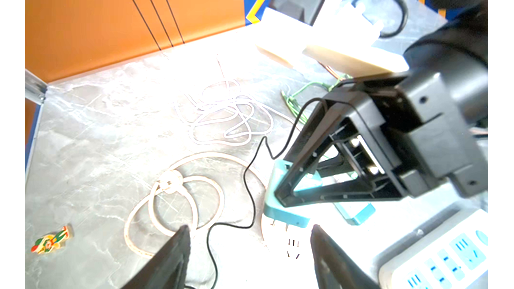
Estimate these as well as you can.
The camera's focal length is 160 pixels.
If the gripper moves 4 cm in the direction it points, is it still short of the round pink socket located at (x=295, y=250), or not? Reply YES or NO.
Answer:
YES
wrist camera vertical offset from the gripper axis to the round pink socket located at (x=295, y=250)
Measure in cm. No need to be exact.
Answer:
down: 15
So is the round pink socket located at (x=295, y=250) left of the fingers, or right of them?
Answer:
right
